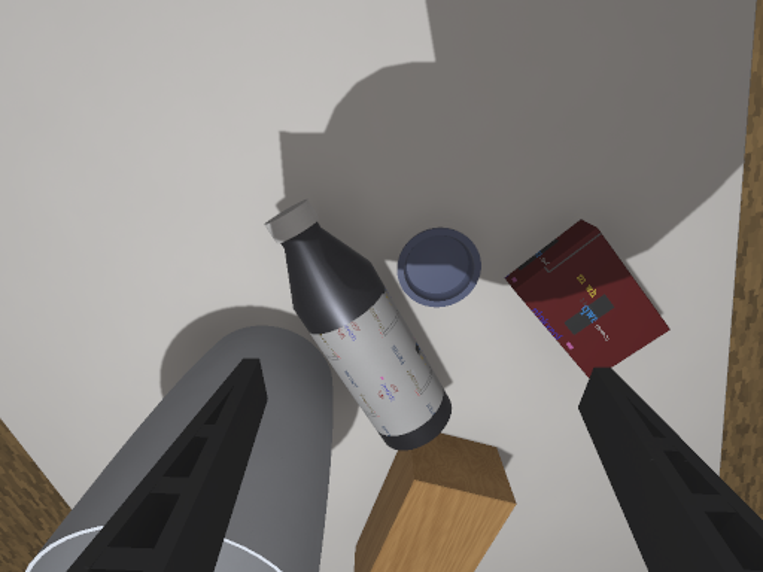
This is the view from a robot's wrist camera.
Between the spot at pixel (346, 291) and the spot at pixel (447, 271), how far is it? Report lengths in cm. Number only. 8.5
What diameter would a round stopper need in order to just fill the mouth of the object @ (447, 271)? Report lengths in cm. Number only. 4.8
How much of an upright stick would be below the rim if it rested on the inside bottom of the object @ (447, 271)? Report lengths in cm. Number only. 0.8
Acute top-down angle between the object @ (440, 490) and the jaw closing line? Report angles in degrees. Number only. 73
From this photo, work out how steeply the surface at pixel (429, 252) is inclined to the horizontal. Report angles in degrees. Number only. 0
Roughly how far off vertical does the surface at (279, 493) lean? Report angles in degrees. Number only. 1
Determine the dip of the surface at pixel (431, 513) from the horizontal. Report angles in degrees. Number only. 0
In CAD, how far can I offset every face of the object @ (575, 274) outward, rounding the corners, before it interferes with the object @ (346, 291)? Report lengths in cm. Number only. 7.4
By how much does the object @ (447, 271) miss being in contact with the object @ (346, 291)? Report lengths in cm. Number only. 1.1
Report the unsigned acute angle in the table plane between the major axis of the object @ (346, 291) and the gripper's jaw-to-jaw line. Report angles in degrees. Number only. 61
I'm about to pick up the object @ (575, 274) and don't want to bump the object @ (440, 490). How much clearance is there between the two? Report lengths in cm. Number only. 10.0
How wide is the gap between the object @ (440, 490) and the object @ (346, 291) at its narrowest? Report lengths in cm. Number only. 2.6
